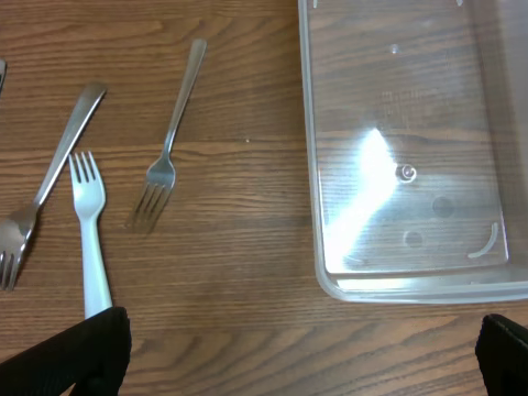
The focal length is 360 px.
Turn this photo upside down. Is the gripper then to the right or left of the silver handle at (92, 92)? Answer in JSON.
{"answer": "left"}
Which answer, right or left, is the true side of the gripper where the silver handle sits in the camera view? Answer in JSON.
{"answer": "left"}
